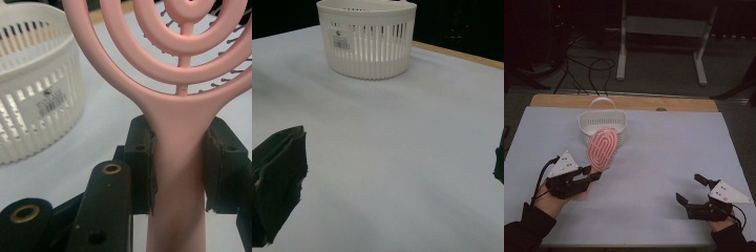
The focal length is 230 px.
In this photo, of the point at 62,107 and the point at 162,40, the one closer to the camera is the point at 162,40.
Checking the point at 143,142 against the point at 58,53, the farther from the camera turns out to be the point at 58,53.
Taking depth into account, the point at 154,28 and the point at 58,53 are 0.15m apart.
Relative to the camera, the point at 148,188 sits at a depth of 0.08m.
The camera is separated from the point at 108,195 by 0.06m.
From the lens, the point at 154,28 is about 0.07m away.
